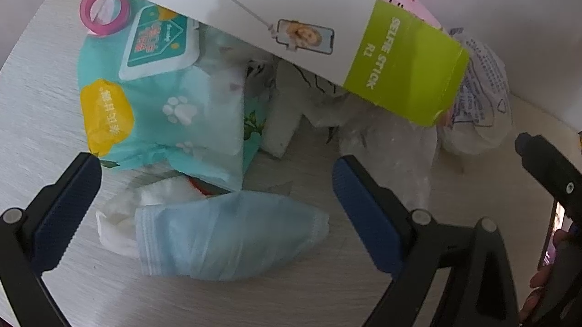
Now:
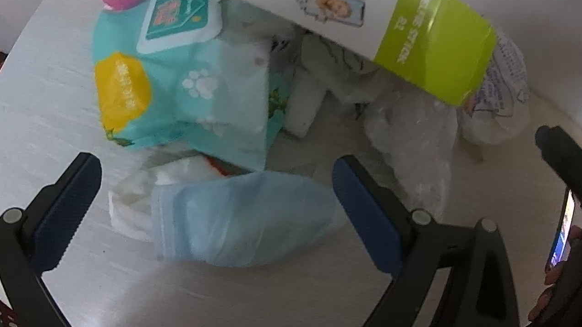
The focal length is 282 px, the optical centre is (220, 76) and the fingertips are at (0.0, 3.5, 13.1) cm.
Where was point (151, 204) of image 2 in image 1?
[135, 224]
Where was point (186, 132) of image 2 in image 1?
[168, 154]
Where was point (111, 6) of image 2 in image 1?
[95, 32]
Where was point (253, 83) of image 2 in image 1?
[229, 108]
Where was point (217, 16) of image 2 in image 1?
[195, 43]
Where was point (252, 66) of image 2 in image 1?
[227, 92]
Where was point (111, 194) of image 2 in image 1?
[98, 214]
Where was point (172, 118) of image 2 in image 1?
[154, 142]
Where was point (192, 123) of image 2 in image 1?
[172, 147]
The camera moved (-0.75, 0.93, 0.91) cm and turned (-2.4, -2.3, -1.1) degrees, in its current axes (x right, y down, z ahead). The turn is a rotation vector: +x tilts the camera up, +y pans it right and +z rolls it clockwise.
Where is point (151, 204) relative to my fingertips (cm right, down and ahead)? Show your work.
In image 1: (135, 224)
Lens distortion: too large to triangulate
Depth ~ 14.7 cm
Right of the camera ~ -3.9 cm
Down from the camera ~ 7.3 cm
From the fingertips = (right, down, depth) - fingertips = (-3.9, 7.3, 14.7) - (0.0, 3.5, 13.1) = (-3.9, 3.8, 1.6) cm
Between the fingers? no
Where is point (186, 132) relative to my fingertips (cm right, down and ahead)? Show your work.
In image 1: (168, 154)
Lens distortion: small
Without the rotation = (168, 154) rotated by (2.4, 2.3, 1.1) degrees = (179, 140)
Disparity in y = 140 - 132 = 8 px, too small to triangulate
Depth ~ 18.4 cm
Right of the camera = (x - centre x) * depth / focal length = (186 - 220) * 18.4 / 282 = -2.2 cm
Down from the camera = (y - centre y) * depth / focal length = (132 - 76) * 18.4 / 282 = 3.7 cm
From the fingertips = (right, down, depth) - fingertips = (-2.2, 3.7, 18.4) - (0.0, 3.5, 13.1) = (-2.2, 0.2, 5.3) cm
Between the fingers? no
